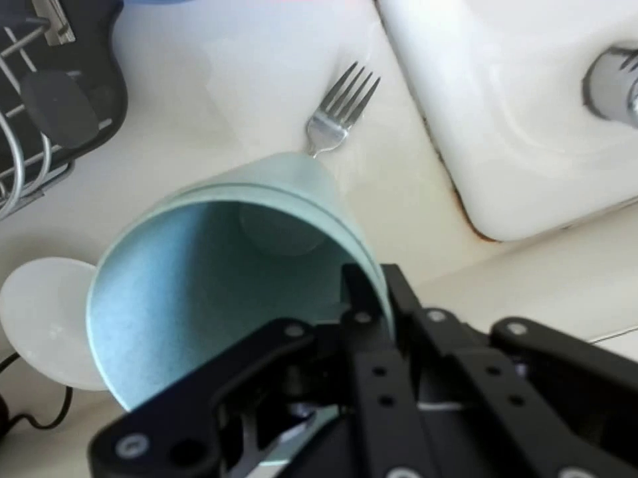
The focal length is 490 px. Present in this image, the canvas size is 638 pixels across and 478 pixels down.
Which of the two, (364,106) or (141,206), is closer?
(364,106)

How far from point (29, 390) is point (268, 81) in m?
0.402

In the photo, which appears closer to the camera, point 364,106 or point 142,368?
point 142,368

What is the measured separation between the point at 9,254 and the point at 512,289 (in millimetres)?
413

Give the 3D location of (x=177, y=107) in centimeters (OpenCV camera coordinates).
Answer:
(-10.2, -9.5, 34.5)

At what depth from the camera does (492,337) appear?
4.94 inches

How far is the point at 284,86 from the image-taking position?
1.105ft

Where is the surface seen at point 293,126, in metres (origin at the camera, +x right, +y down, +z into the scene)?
(-0.019, -0.081, 0.349)

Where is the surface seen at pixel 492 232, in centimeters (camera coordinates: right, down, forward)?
(12.6, -0.5, 36.9)

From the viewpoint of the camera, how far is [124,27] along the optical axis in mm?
322

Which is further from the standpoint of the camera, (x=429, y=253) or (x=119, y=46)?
(x=429, y=253)

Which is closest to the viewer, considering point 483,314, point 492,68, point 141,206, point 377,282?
point 377,282

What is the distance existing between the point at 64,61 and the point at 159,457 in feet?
1.032

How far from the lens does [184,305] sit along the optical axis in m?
0.180

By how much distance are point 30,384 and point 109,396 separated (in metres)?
0.092

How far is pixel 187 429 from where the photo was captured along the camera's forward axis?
0.086 metres

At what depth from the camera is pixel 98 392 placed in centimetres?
46.5

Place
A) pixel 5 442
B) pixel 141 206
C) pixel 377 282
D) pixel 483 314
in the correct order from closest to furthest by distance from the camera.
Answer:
pixel 377 282
pixel 483 314
pixel 141 206
pixel 5 442

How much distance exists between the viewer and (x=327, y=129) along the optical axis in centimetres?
34.5

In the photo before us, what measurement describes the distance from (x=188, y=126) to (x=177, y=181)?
0.045m

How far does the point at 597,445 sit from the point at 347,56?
0.915 feet

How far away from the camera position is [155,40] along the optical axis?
0.325 metres

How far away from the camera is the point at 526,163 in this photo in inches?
13.48
